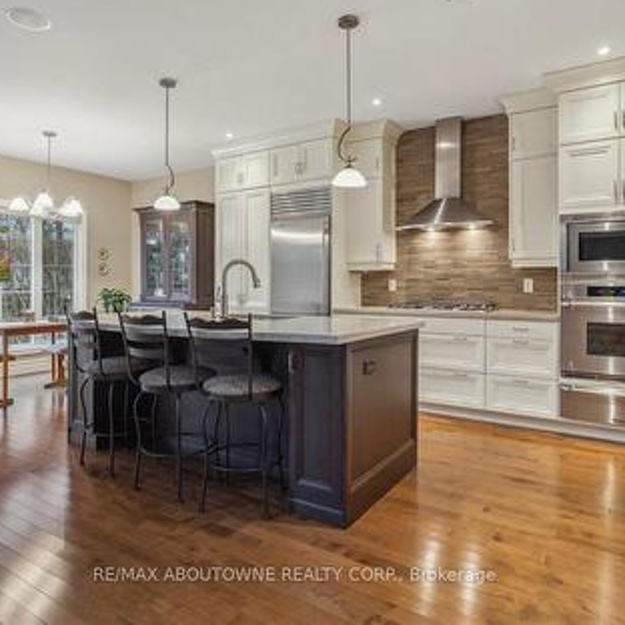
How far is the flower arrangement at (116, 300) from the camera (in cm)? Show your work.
Endpoints: (98, 300), (132, 299)
Real span: about 33.3 cm
Span in the image = sqrt((132 - 98)^2 + (300 - 299)^2) = 34 px
Focal length: about 510 px
Distance from the camera = focal length * real span / span in the image = 510 * 33.3 / 34 = 499.5 cm
